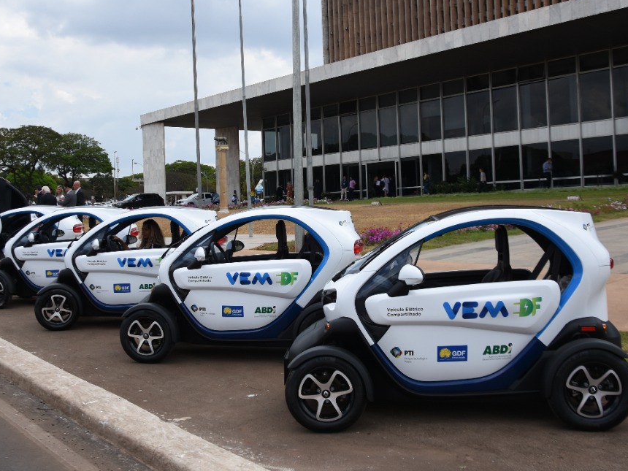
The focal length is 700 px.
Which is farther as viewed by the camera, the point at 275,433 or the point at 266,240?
the point at 266,240

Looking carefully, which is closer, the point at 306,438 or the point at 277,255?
the point at 306,438

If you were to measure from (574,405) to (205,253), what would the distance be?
155 inches

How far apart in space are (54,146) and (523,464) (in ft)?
260

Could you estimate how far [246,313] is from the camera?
23.3ft

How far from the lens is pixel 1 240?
12536 mm

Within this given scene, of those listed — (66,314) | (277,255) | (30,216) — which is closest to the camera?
(277,255)

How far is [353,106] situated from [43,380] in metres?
39.8

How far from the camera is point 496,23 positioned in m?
30.9

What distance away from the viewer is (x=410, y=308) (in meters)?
5.16

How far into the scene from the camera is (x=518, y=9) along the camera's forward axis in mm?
60315

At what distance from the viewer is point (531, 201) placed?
2439 centimetres

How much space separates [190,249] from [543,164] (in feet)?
99.7

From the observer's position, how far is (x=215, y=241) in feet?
24.7

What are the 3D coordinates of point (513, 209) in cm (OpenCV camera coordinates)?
(152, -20, 538)

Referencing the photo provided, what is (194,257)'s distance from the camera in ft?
24.2

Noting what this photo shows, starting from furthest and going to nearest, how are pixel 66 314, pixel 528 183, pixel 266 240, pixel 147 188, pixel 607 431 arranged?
pixel 147 188 > pixel 528 183 > pixel 266 240 > pixel 66 314 > pixel 607 431

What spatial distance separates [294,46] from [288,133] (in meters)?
34.9

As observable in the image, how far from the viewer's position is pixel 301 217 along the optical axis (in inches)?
286

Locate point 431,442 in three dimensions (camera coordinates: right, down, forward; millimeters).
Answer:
(797, 1414, 4868)

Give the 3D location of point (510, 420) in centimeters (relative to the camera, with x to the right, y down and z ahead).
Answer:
(145, 137, 529)

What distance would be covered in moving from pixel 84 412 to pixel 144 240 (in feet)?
13.5

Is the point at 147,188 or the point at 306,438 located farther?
the point at 147,188
